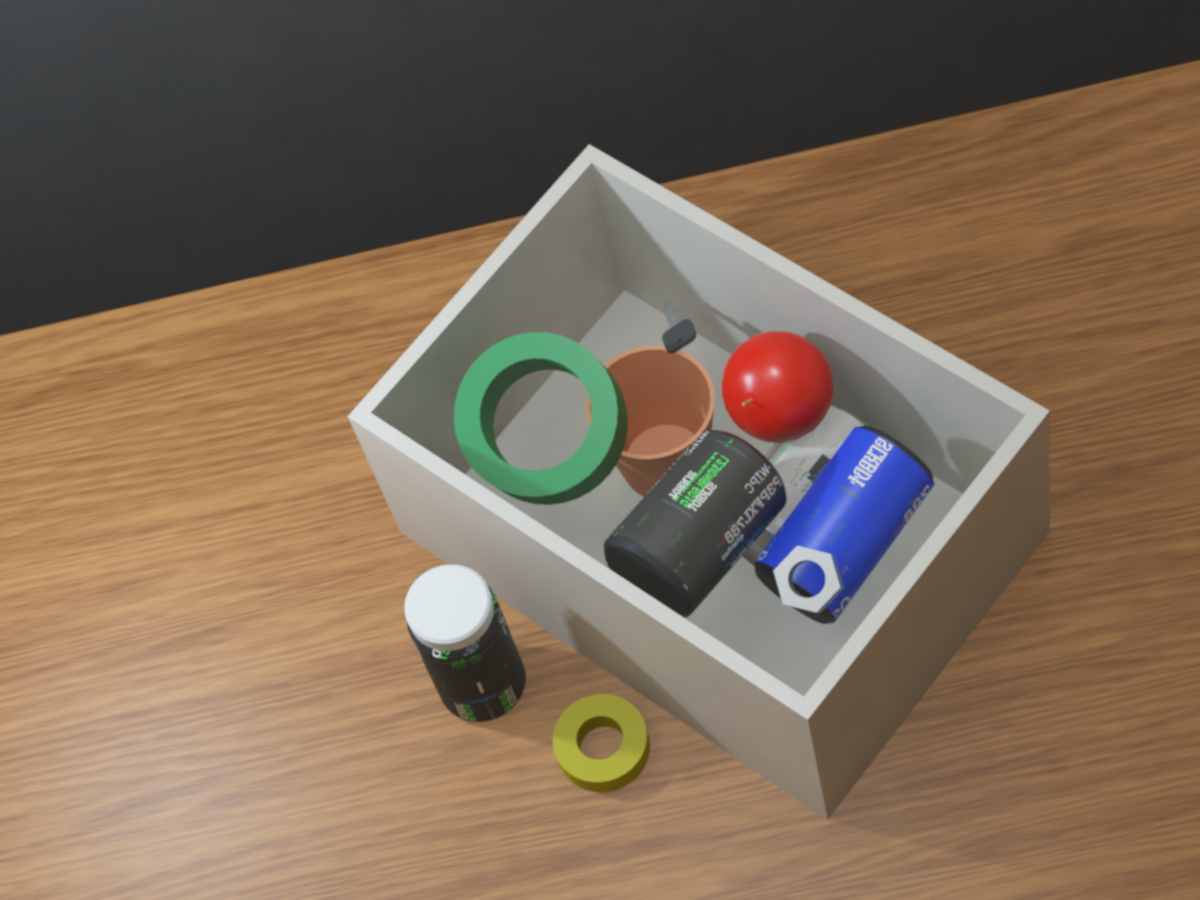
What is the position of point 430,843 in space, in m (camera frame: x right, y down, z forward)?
(-0.114, 0.266, 1.871)

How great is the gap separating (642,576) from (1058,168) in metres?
0.498

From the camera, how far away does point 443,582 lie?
1.815 meters

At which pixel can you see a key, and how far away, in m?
(677,331), 1.928 m

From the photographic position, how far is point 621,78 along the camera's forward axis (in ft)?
7.570

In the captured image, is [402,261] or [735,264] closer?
[735,264]

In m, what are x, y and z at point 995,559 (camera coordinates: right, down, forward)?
(0.263, 0.073, 1.843)

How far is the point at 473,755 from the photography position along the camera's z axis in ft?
6.225

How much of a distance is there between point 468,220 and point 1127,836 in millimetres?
910

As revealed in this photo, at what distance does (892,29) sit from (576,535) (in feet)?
1.969

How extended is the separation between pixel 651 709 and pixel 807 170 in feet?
1.478

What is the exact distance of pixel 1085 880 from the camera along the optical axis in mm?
1793

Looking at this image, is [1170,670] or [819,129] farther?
[819,129]

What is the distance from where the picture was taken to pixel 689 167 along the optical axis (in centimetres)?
243.3

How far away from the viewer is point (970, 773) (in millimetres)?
1839

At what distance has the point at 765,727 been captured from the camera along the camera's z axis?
176.4 centimetres

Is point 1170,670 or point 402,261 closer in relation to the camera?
point 1170,670

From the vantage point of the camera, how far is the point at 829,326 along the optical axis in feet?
6.114
